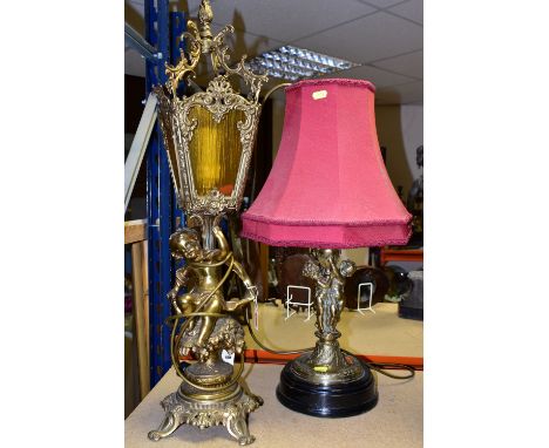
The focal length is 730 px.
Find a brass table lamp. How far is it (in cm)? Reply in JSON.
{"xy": [326, 222], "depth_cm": 114.9}
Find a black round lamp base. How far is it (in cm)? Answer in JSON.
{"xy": [327, 395], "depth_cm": 124.4}
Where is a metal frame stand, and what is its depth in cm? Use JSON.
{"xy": [298, 303], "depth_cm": 173.5}
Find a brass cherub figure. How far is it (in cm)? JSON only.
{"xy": [204, 287], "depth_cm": 121.7}
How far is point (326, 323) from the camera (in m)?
1.288
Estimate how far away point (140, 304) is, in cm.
144.2
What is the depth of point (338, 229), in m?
1.148
